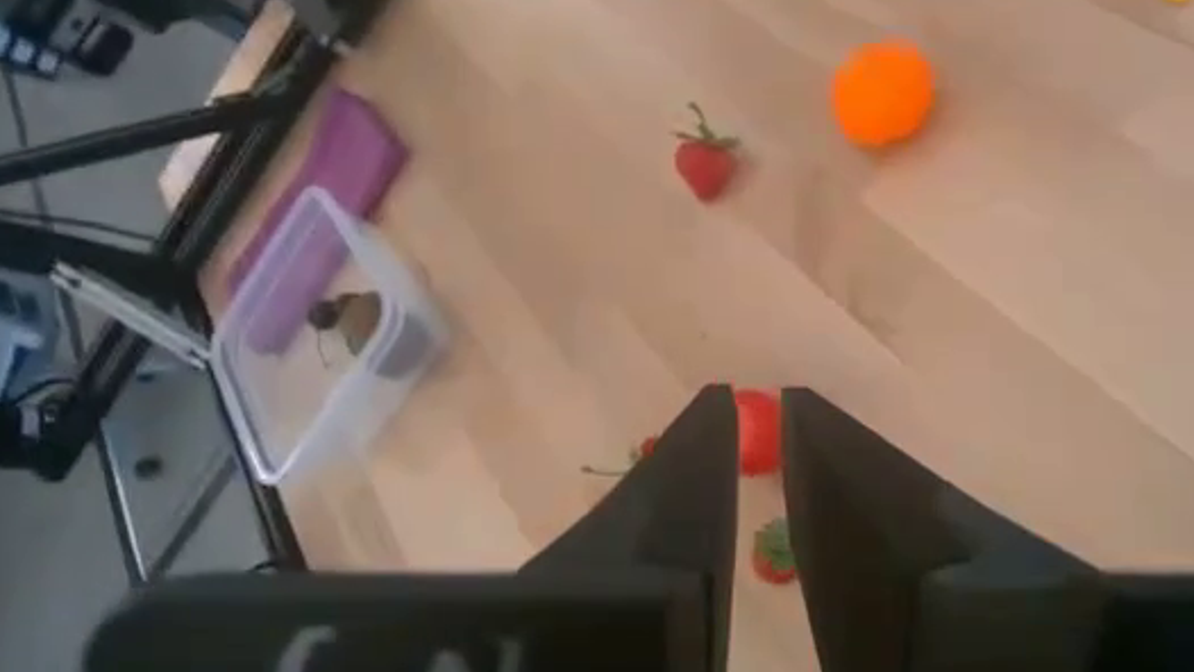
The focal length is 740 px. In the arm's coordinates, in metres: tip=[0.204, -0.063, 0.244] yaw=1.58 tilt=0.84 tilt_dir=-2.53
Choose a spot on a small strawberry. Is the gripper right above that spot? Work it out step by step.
Small strawberry: pixel (772, 557)
Spot straight below the gripper: (1039, 500)
Gap right in the image ≈ -0.121 m
Gap up in the image ≈ -0.024 m
Image right, in the arm's axes = (cos(yaw), sin(yaw)) = (cos(1.58), sin(1.58)) = (-0.009, 1.000)
Image up, in the arm's axes = (-sin(yaw), cos(yaw)) = (-1.000, -0.009)
Move = gap right × image right + gap up × image up = -0.121 × (-0.009, 1.000) + (-0.024) × (-1.000, -0.009) = (0.025, -0.121) m
Target = tip + move = (0.204, -0.063) + (0.025, -0.121) = (0.229, -0.184) m
Distance to move = √(0.025² + (-0.121)²) = 0.124 m
Lined up (within 0.02 m)? 0.124 ≥ 0.02, so no
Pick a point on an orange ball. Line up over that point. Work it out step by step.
Orange ball: pixel (884, 87)
Spot straight below the gripper: (1039, 500)
Gap right in the image ≈ -0.041 m
Gap up in the image ≈ 0.198 m
Image right, in the arm's axes = (cos(yaw), sin(yaw)) = (cos(1.58), sin(1.58)) = (-0.009, 1.000)
Image up, in the arm's axes = (-sin(yaw), cos(yaw)) = (-1.000, -0.009)
Move = gap right × image right + gap up × image up = -0.041 × (-0.009, 1.000) + 0.198 × (-1.000, -0.009) = (-0.198, -0.043) m
Target = tip + move = (0.204, -0.063) + (-0.198, -0.043) = (0.006, -0.106) m
Distance to move = √((-0.198)² + (-0.043)²) = 0.203 m
Lined up to begin with (within 0.02 m)? 0.203 ≥ 0.02, so no
